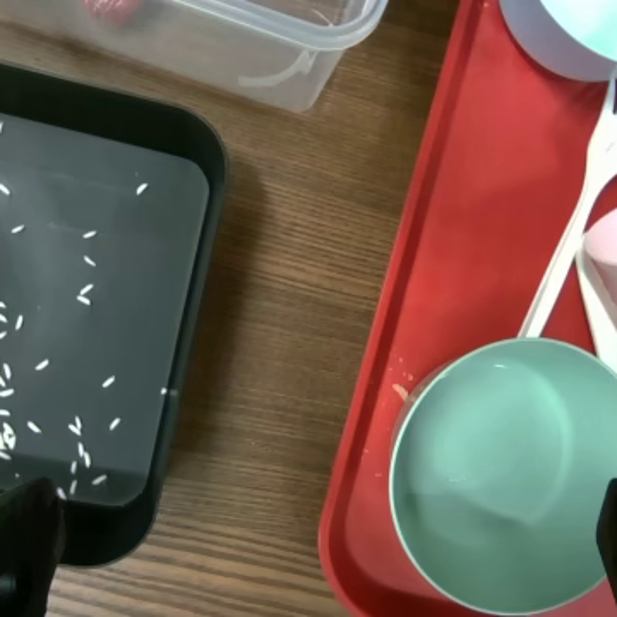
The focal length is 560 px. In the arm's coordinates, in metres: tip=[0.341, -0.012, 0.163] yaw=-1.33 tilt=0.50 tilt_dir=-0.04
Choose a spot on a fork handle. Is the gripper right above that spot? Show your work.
Fork handle: at (545, 299)
Where the gripper would land: (277, 389)
Gap right in the picture ≈ 0.136 m
Gap up in the picture ≈ 0.046 m
Picture right, in the arm's axes = (cos(yaw), sin(yaw)) = (cos(-1.33), sin(-1.33)) = (0.238, -0.971)
Picture up, in the arm's axes = (-sin(yaw), cos(yaw)) = (0.971, 0.238)
Move = gap right × picture right + gap up × picture up = 0.136 × (0.238, -0.971) + 0.046 × (0.971, 0.238) = (0.077, -0.121) m
Goal = tip + move = (0.341, -0.012) + (0.077, -0.121) = (0.418, -0.133) m
Distance to move = √(0.077² + (-0.121)²) = 0.143 m
Lined up (within 0.02 m)? 0.143 ≥ 0.02, so no
